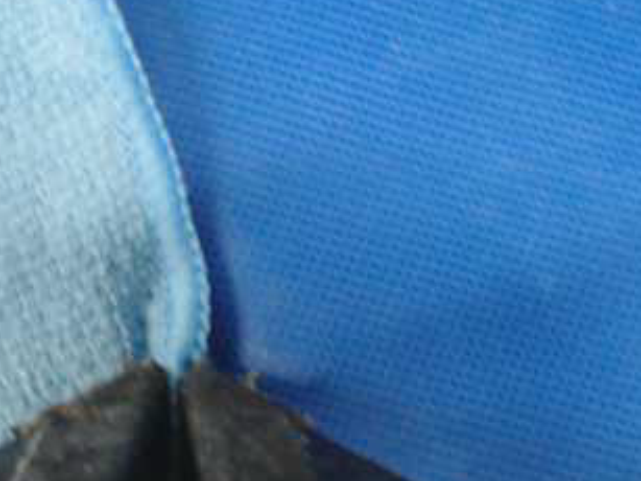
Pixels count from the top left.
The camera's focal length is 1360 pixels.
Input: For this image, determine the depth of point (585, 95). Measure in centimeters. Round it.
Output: ~17 cm
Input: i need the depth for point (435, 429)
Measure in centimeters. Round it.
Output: ~16 cm
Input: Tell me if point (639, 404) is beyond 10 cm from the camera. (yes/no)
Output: Yes
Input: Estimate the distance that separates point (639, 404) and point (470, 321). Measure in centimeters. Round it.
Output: ~2 cm
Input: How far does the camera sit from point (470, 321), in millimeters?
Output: ~161 mm
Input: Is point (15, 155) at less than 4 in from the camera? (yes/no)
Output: No
